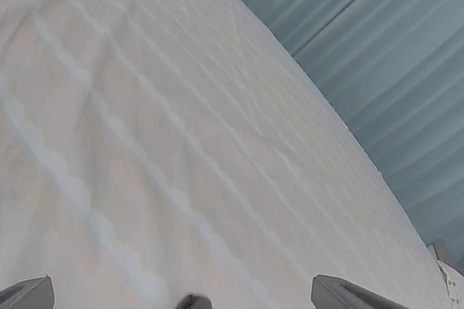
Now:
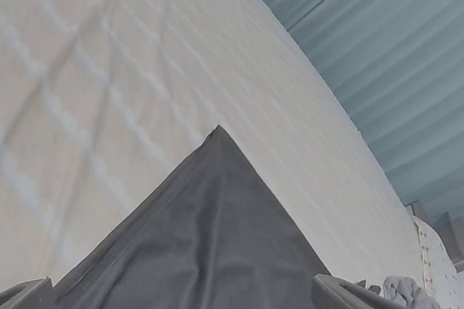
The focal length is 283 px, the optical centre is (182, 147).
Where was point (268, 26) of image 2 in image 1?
[270, 50]
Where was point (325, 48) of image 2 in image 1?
[336, 73]
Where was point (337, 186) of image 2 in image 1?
[370, 268]
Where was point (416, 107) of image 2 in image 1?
[438, 136]
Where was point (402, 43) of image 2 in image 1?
[421, 64]
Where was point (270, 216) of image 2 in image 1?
out of view
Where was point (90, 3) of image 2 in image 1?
out of view
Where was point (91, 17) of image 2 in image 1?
out of view
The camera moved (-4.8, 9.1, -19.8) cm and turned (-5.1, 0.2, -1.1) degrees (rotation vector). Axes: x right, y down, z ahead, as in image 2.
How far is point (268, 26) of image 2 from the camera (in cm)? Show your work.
In image 1: (270, 50)
Lens distortion: too large to triangulate
Depth ≈ 102.0 cm
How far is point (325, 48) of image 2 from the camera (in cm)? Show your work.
In image 1: (336, 73)
Lens distortion: too large to triangulate
Depth ≈ 136.9 cm
